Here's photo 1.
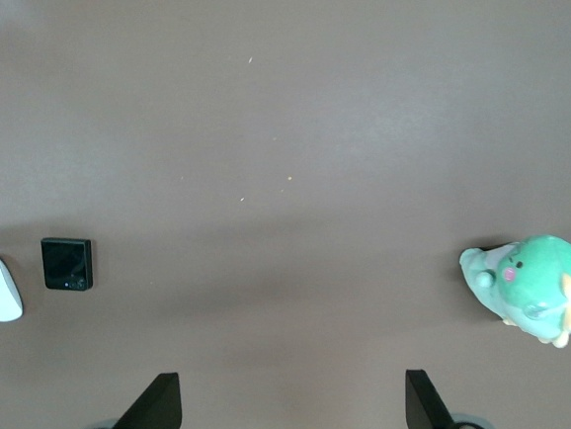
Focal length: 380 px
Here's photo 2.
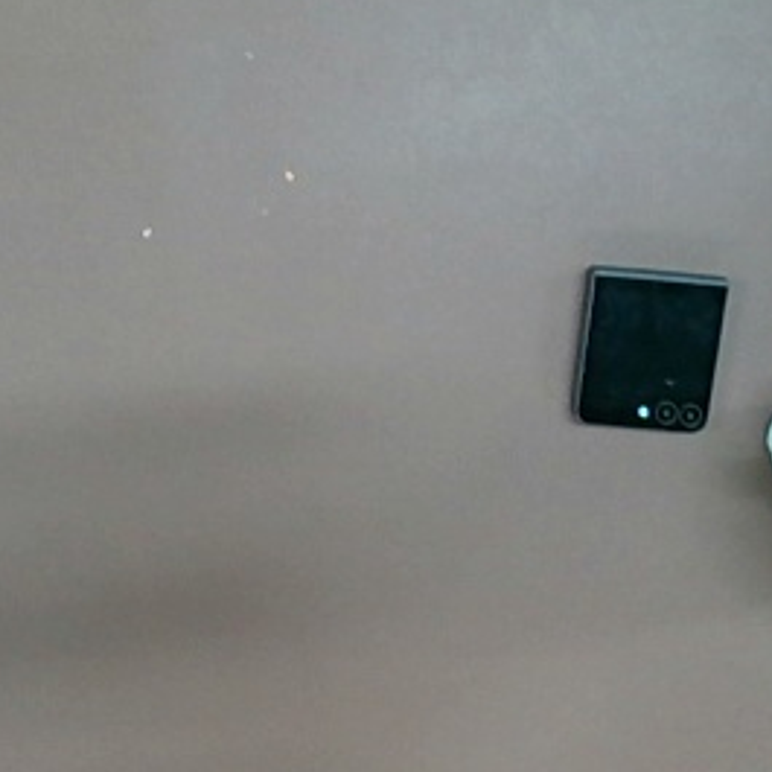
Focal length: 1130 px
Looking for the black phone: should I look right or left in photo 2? right
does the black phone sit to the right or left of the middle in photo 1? left
